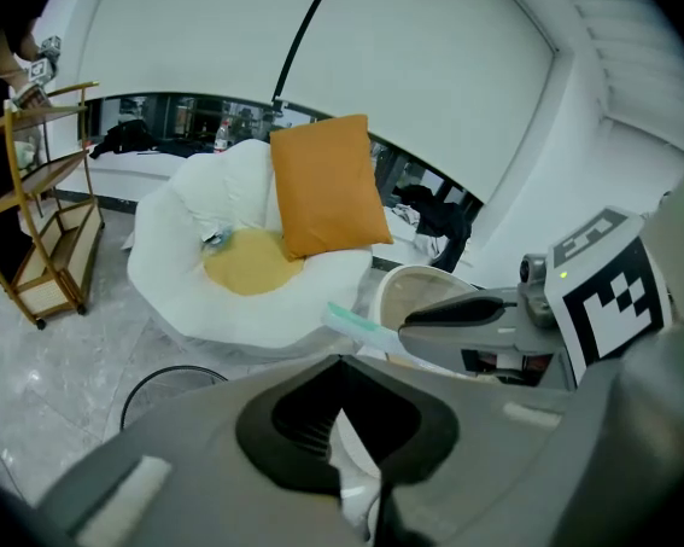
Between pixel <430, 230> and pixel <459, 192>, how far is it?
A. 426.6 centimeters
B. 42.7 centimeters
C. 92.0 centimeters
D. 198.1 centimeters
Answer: C
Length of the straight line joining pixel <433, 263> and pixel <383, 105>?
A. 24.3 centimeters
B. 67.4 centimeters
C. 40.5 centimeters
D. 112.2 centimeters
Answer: D
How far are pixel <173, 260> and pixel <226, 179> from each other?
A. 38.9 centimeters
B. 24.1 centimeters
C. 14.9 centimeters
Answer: A
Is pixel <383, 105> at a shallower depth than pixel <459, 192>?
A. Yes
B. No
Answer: A
